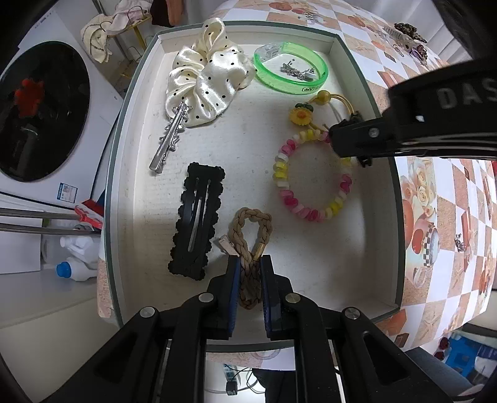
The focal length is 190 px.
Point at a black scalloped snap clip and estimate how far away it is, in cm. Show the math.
Location: (201, 199)
Edge pixels: (179, 217), (214, 224)
Size in pixels = √((214 - 179)² + (224 - 217)²) = 36 px
Actual size ≈ 2.5 cm
Depth = focal length × actual size / size in pixels = 190 × 2.5 / 36 = 13.2 cm
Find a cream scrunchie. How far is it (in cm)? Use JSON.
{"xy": [206, 77], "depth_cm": 11.5}
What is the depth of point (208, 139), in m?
0.140
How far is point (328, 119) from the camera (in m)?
0.148
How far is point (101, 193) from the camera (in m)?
0.657
